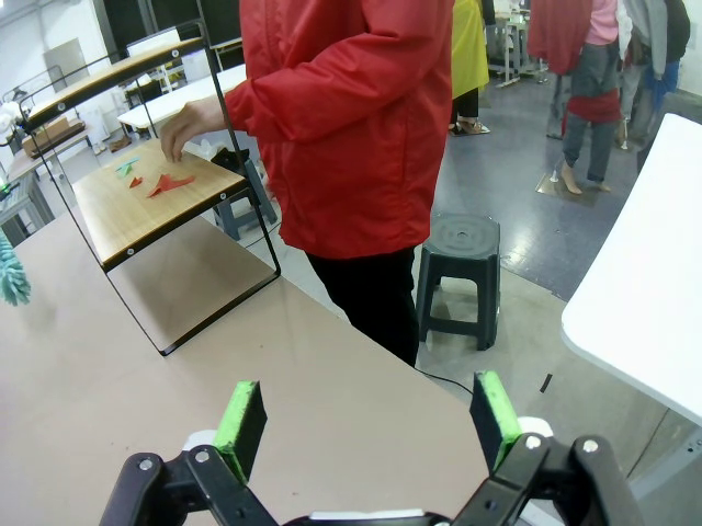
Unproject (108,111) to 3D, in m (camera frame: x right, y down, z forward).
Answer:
(-3.454, -2.303, 4.544)

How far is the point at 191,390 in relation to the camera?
1.430 feet

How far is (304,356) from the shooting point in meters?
0.456

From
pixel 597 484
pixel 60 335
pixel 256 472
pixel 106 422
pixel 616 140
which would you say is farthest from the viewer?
pixel 616 140

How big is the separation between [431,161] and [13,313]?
88.3 cm

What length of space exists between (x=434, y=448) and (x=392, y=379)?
9.3 centimetres

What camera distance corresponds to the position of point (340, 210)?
2.092 feet

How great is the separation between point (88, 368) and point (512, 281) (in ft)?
5.203

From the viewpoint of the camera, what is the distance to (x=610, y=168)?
233.1 cm

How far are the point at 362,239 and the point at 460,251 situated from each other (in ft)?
2.266

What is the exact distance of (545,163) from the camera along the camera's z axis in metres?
2.472

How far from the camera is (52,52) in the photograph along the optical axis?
3502 mm

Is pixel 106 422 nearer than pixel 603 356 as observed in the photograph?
No

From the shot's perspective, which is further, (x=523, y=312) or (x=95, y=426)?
(x=523, y=312)

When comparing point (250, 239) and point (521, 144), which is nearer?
point (250, 239)

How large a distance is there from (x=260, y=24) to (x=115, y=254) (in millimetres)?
410

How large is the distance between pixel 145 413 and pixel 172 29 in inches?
225.31

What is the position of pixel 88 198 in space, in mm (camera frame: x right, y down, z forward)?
(-430, -122, 540)

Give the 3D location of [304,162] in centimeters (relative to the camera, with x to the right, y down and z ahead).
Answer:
(-7.1, -16.8, 58.4)

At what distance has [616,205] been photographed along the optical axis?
2000mm

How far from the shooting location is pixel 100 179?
0.603 meters

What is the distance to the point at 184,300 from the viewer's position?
56.4cm

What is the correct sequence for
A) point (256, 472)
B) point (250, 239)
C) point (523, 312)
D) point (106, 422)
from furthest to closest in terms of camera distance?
point (250, 239), point (523, 312), point (106, 422), point (256, 472)
